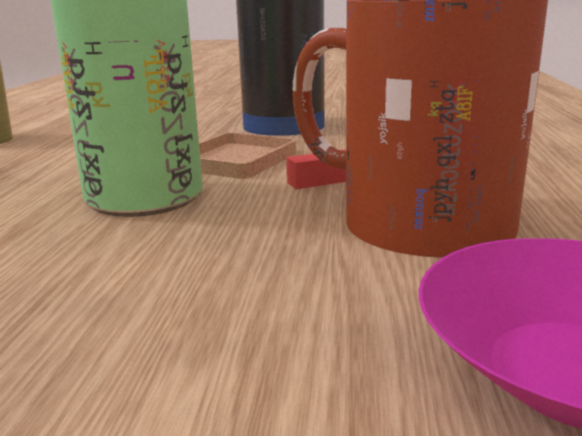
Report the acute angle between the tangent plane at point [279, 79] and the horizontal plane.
roughly 90 deg
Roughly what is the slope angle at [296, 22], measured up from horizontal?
roughly 90 deg
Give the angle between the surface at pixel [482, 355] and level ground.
roughly 42 deg
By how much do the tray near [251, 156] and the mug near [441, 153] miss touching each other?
roughly 5.4 centimeters
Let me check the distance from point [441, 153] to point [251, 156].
roughly 19.3 centimeters
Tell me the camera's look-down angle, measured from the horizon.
roughly 21 deg
